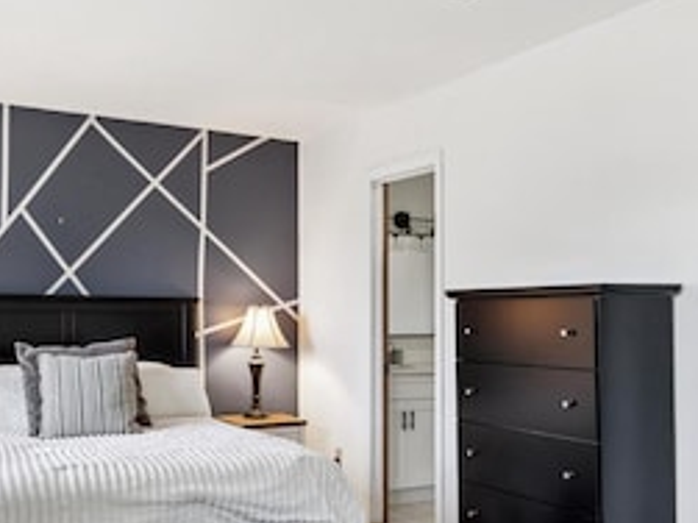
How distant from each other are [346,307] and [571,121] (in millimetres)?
1986

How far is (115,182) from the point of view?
5165 mm

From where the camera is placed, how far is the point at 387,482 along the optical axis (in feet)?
16.9

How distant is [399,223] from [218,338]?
1.41 m

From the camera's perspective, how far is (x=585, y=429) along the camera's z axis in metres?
3.03

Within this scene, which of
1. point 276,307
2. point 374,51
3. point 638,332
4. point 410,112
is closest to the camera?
point 638,332

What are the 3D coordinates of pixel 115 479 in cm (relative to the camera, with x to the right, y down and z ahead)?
(-83, 78, 292)

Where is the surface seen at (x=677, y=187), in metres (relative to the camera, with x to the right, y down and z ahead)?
(1.21, -0.27, 3.27)

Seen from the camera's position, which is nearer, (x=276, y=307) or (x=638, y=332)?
(x=638, y=332)

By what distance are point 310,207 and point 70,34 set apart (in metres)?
2.34

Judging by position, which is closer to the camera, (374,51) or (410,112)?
(374,51)

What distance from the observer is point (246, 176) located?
564cm

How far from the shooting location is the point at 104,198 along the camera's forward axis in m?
5.12

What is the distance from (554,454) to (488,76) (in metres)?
1.94

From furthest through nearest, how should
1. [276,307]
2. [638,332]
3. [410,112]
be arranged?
[276,307] > [410,112] > [638,332]

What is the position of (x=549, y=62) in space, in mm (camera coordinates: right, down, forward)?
(871, -865, 3866)

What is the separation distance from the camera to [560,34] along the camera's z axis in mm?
3756

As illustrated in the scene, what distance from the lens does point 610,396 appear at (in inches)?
119

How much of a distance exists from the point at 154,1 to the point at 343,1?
0.72 meters

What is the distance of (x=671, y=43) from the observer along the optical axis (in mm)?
3318

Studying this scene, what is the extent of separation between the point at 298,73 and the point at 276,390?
2235 millimetres

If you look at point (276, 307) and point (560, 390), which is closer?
point (560, 390)

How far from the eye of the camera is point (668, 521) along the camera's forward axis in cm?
316
